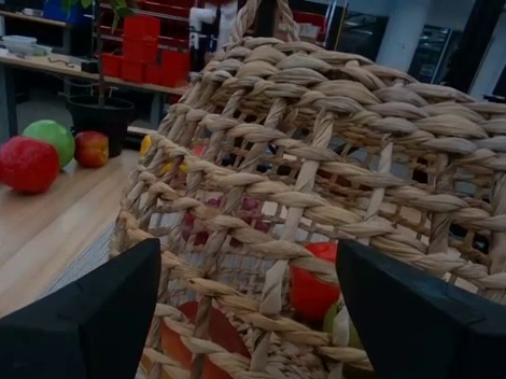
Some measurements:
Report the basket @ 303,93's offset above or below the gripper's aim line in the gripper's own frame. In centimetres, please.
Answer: 4.6 up
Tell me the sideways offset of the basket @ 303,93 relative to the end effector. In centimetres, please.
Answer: 2.7 right
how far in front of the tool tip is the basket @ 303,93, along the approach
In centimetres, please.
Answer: 7.3
